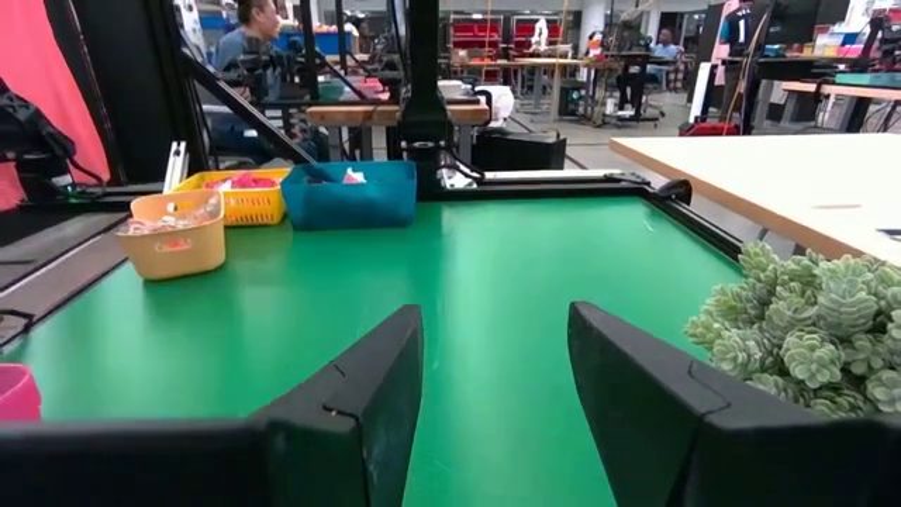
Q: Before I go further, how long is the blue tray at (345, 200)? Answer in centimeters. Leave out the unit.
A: 18.6
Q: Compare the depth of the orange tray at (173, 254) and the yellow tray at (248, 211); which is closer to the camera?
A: orange tray
